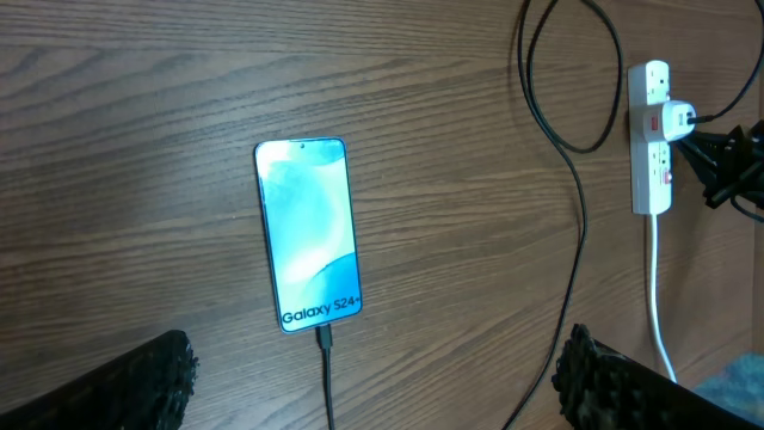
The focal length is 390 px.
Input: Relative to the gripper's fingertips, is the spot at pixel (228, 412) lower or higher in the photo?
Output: lower
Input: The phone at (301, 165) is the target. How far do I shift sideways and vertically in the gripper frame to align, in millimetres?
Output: left: 66 mm, then down: 30 mm
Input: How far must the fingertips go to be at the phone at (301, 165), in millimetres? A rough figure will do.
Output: 242 mm
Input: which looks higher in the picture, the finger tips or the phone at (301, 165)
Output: the phone at (301, 165)
